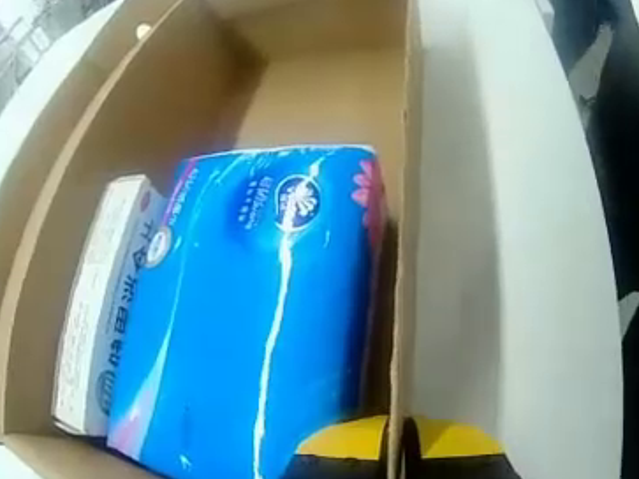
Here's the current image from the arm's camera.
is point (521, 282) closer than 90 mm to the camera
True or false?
false
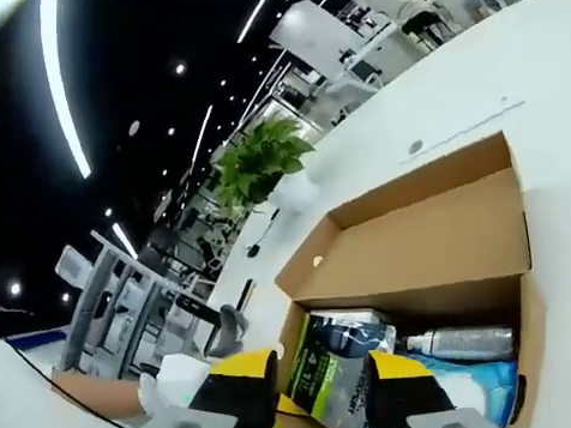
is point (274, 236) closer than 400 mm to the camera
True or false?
false
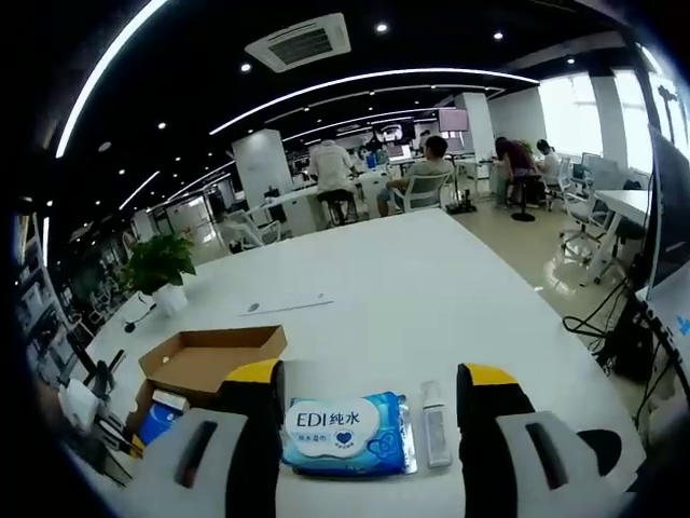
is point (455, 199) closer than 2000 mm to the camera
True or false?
false
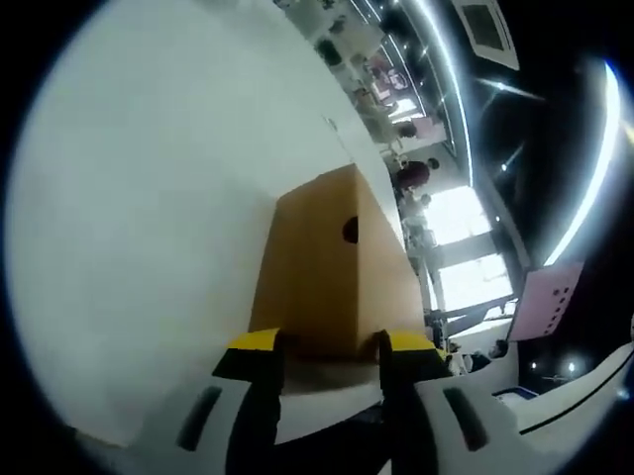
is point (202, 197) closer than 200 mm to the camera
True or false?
true
